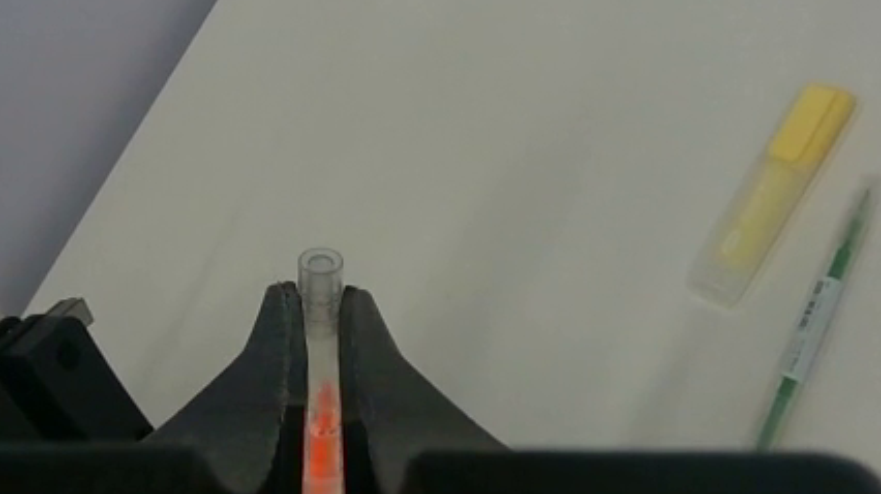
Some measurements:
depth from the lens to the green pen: 344 mm
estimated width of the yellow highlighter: 24 mm
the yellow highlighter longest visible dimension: 116 mm
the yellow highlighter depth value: 375 mm
